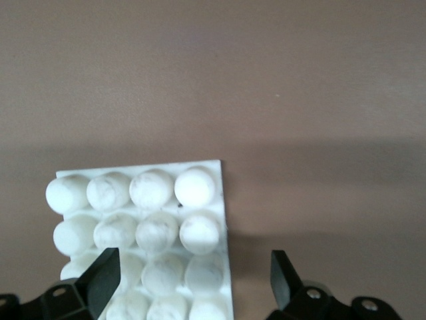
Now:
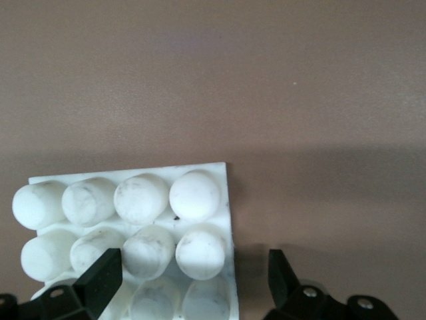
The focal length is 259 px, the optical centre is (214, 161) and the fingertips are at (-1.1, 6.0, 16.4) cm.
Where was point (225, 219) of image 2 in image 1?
[219, 206]
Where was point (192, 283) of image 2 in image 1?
[192, 256]
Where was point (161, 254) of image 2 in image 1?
[168, 234]
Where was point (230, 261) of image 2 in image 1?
[224, 240]
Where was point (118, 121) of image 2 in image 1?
[130, 123]
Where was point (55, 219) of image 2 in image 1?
[81, 206]
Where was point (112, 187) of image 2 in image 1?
[127, 180]
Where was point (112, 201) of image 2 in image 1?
[128, 191]
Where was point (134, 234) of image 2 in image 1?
[146, 218]
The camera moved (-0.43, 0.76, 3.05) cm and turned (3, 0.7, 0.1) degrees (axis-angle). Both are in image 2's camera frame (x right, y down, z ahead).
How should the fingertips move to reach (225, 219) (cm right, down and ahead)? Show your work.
Match in image 1: (219, 206)
Lens distortion: small
Corrected for the turn = (219, 206) rotated by (-3, -0.7, -0.1) degrees = (216, 220)
Shift in x = 216 - 225 = -9 px, too small to triangulate
Estimated depth ≈ 14.9 cm
Right of the camera = (x - centre x) · depth / focal length = (225 - 214) · 14.9 / 259 = 0.6 cm
Down from the camera = (y - centre y) · depth / focal length = (219 - 161) · 14.9 / 259 = 3.3 cm
From the fingertips = (right, down, depth) - fingertips = (0.6, 3.3, 14.9) - (-1.1, 6.0, 16.4) = (1.7, -2.7, -1.5) cm
Would the fingertips close on that exact spot? no
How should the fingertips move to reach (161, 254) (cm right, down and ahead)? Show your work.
Match in image 1: (168, 234)
Lens distortion: small
Corrected for the turn = (168, 234) rotated by (-3, -0.7, -0.1) degrees = (164, 249)
Shift in y = 249 - 254 = -5 px, too small to triangulate
Estimated depth ≈ 14.1 cm
Right of the camera = (x - centre x) · depth / focal length = (161 - 214) · 14.1 / 259 = -2.9 cm
Down from the camera = (y - centre y) · depth / focal length = (254 - 161) · 14.1 / 259 = 5.1 cm
From the fingertips = (right, down, depth) - fingertips = (-2.9, 5.1, 14.1) - (-1.1, 6.0, 16.4) = (-1.8, -0.9, -2.3) cm
Would the fingertips close on that exact spot? maybe
